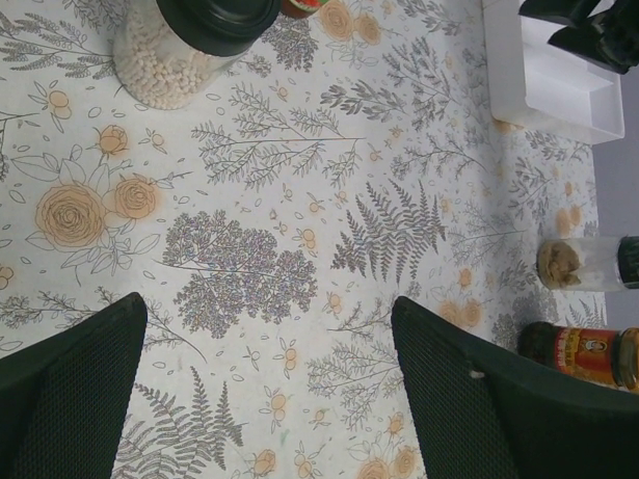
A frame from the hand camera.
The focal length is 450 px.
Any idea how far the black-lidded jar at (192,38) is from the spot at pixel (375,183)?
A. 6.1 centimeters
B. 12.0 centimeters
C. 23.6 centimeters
C
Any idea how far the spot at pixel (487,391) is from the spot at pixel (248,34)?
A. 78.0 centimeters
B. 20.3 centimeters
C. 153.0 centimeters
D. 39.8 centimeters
B
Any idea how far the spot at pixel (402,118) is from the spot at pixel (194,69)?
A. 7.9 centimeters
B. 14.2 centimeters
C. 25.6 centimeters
C
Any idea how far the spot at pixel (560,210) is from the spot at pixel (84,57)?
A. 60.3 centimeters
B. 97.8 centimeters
A
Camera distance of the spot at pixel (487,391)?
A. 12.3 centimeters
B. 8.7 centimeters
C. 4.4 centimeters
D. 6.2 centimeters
B
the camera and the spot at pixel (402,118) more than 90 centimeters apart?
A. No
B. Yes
A
